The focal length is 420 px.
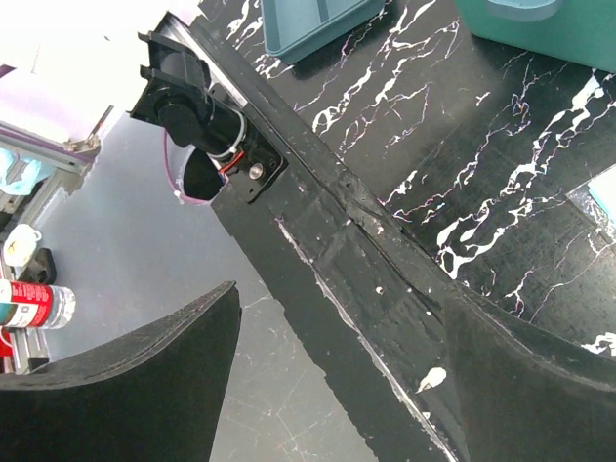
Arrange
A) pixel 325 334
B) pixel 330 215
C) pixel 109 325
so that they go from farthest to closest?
1. pixel 109 325
2. pixel 330 215
3. pixel 325 334

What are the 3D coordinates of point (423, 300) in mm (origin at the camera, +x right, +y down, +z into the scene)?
(101, 60, 362)

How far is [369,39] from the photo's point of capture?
464 mm

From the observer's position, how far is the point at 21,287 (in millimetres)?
627

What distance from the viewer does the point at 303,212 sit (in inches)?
18.21

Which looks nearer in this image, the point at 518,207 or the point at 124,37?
the point at 518,207

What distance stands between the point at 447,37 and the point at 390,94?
0.250ft

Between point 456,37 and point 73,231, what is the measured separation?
656mm

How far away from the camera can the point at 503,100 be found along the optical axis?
358 mm

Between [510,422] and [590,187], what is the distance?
28.0 centimetres

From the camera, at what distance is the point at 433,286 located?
1.178ft

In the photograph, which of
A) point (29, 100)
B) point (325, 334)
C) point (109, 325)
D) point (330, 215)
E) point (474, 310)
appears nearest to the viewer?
point (474, 310)

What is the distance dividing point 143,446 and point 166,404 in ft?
0.035

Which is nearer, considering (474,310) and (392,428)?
(474,310)

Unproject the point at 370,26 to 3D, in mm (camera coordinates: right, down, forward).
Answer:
(70, -228, 468)

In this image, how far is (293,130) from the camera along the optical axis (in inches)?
19.78

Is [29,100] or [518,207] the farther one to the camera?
[29,100]

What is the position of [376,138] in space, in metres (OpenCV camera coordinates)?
(0.070, -0.094, 0.427)

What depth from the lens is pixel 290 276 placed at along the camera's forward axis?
446 mm

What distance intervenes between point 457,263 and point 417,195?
75 mm

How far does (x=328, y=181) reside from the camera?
0.455m

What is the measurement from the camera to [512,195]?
334 millimetres

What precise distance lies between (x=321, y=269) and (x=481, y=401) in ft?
1.070
